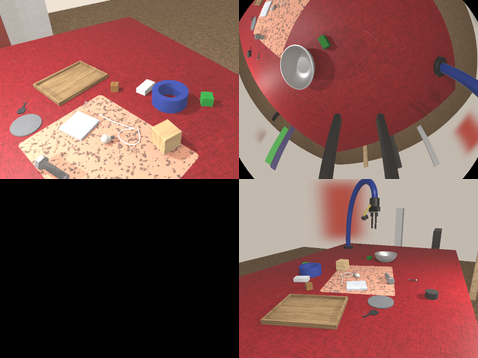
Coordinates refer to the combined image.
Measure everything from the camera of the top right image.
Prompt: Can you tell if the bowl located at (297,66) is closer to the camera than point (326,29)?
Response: no

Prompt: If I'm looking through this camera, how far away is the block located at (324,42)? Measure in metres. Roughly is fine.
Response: 0.21 m

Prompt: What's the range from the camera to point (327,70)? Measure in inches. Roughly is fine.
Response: 11 in

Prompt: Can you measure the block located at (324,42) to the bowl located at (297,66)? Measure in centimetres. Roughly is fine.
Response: 14 cm

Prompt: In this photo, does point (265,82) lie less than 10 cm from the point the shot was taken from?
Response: no

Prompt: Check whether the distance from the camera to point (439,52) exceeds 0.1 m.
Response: yes

